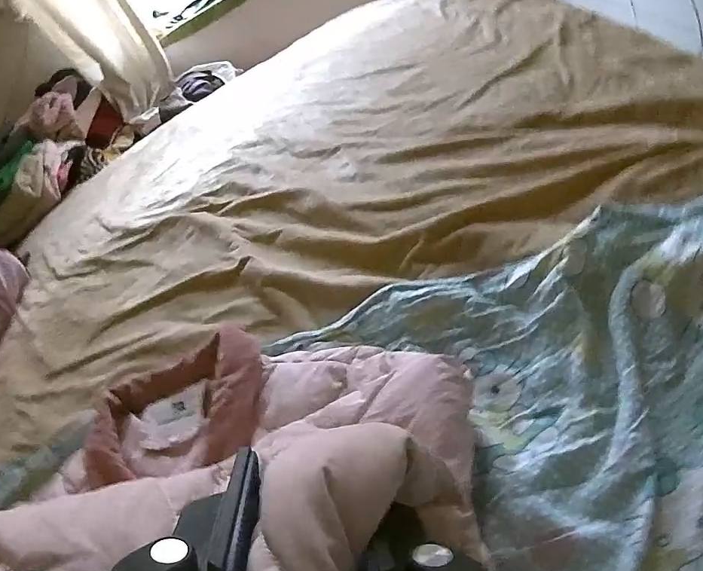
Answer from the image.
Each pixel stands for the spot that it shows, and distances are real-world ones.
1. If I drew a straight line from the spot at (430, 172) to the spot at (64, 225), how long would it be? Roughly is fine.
A straight line from the spot at (430, 172) to the spot at (64, 225) would be 127 cm long.
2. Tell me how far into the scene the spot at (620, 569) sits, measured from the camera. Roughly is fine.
The spot at (620, 569) has a depth from the camera of 18 cm.
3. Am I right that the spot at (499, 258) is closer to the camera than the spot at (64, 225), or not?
yep
